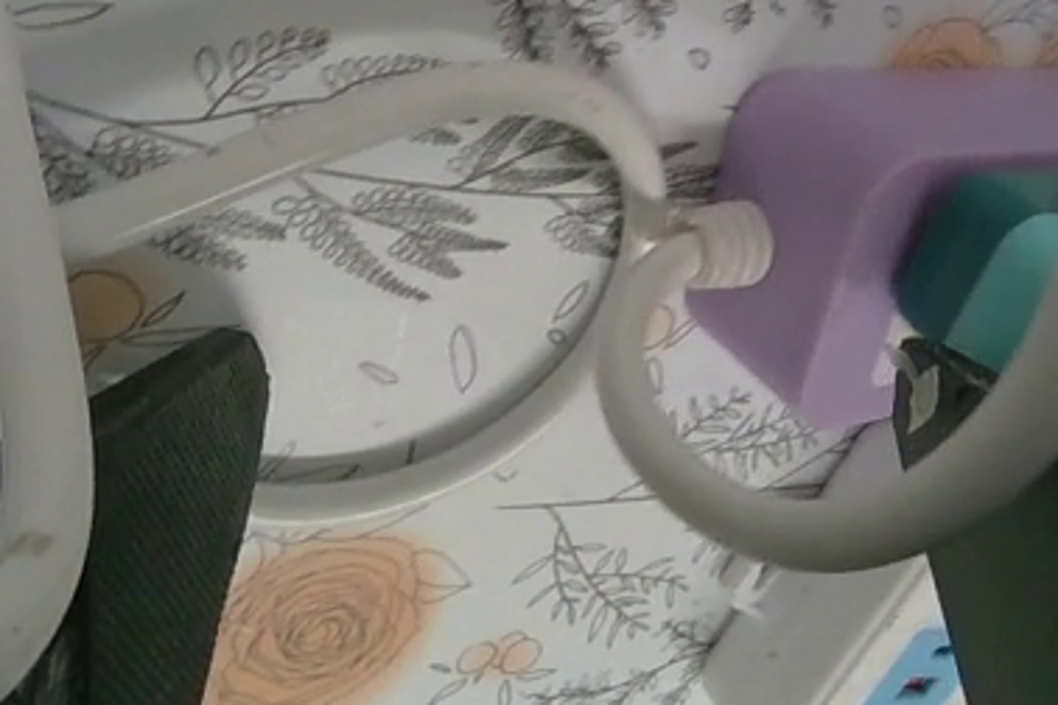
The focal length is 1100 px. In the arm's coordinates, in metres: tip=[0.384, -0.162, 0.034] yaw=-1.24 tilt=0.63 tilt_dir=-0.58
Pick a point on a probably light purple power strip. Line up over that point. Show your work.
Probably light purple power strip: pixel (1025, 144)
Spot straight below the gripper: (499, 277)
Error right in the image ≈ 0.070 m
Error up in the image ≈ 0.019 m
Image right, in the arm's axes = (cos(yaw), sin(yaw)) = (cos(-1.24), sin(-1.24)) = (0.325, -0.946)
Image up, in the arm's axes = (-sin(yaw), cos(yaw)) = (0.946, 0.325)
Move = error right × image right + error up × image up = 0.070 × (0.325, -0.946) + 0.019 × (0.946, 0.325) = (0.041, -0.060) m
Target = tip + move = (0.384, -0.162) + (0.041, -0.060) = (0.425, -0.222) m
Length of the move = √(0.041² + (-0.060)²) = 0.073 m
Lined up before moving (within 0.02 m)? 0.073 ≥ 0.02, so no
